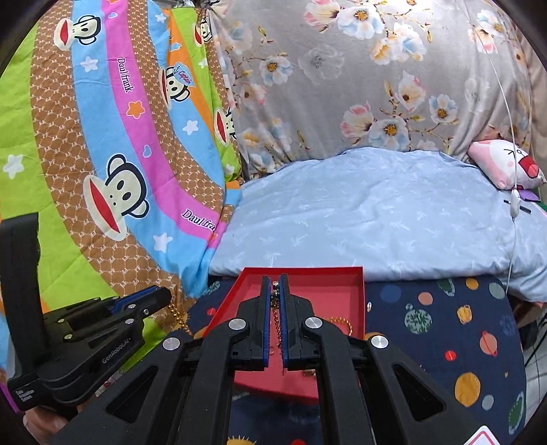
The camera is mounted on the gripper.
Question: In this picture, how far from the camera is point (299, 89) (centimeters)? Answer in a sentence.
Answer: The estimated depth of point (299, 89) from the camera is 85 cm.

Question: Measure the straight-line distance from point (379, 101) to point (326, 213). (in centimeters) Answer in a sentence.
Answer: Measured in 3D, the distance from point (379, 101) to point (326, 213) is 68 cm.

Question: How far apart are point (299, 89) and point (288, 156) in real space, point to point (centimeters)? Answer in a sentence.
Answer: The distance of point (299, 89) from point (288, 156) is about 39 cm.

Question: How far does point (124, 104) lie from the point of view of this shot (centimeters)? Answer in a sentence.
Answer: As far as I can tell, point (124, 104) is 43 cm from the camera.

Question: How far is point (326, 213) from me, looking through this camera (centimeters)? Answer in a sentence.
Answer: Point (326, 213) lies at roughly 59 cm from the camera.

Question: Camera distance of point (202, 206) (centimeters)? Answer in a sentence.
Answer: From where the picture was taken, point (202, 206) is about 64 cm away.

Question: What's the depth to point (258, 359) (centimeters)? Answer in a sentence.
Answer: As far as I can tell, point (258, 359) is 6 cm from the camera.

